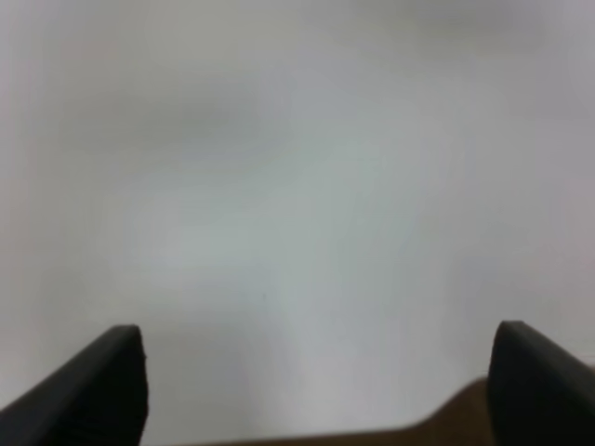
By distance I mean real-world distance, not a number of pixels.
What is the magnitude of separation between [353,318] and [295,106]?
149mm

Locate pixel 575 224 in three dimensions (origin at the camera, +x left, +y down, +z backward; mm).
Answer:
(-170, 3, -348)

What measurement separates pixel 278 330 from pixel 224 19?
225 millimetres

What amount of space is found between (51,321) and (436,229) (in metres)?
0.238

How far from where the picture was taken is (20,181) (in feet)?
1.220

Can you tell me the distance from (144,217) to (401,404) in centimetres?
19.1

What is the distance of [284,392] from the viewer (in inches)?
12.55

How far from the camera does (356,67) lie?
394 millimetres

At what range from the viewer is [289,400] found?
0.317 meters

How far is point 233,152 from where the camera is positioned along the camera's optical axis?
37.3cm

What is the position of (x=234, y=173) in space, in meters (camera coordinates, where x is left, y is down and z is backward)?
(0.040, -0.030, -0.368)

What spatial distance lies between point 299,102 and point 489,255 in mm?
159

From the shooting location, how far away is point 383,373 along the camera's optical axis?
1.050ft

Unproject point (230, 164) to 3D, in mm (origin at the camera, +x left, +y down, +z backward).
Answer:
(43, -36, -370)

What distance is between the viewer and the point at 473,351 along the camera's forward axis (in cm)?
32.3

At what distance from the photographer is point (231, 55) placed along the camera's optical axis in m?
0.398

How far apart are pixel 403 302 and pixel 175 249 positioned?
143 millimetres

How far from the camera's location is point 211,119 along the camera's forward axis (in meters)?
0.383
